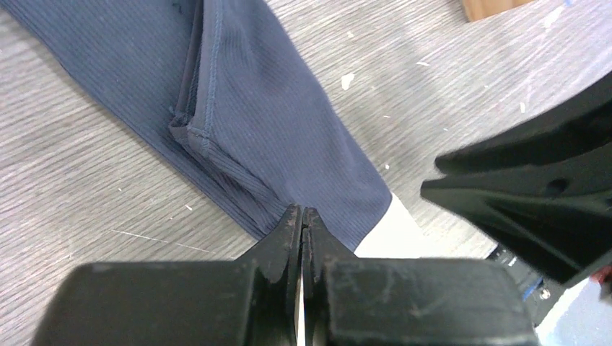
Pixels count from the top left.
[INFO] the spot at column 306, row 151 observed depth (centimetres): 16.7
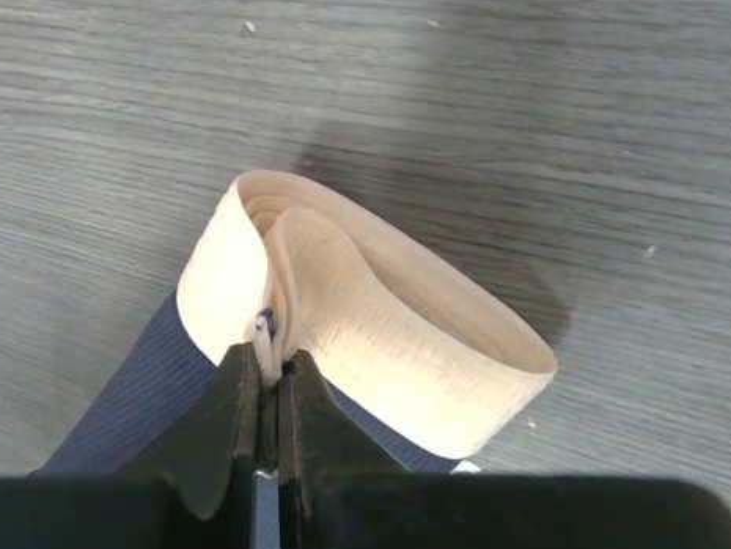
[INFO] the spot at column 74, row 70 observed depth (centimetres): 18.5
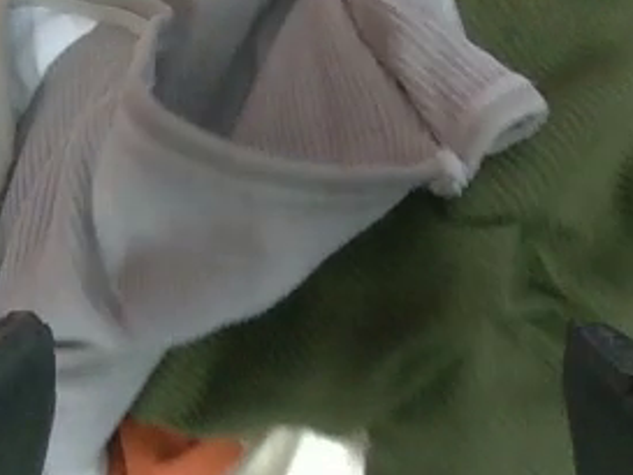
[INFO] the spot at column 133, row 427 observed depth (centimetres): 22.1
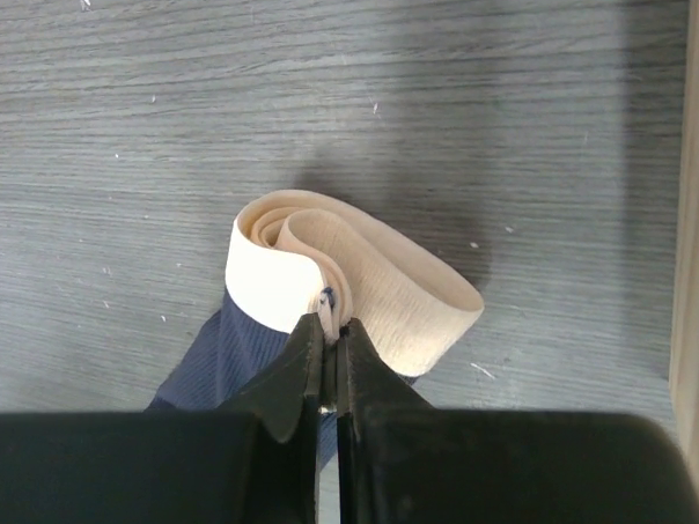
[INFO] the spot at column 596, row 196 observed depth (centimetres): 13.6
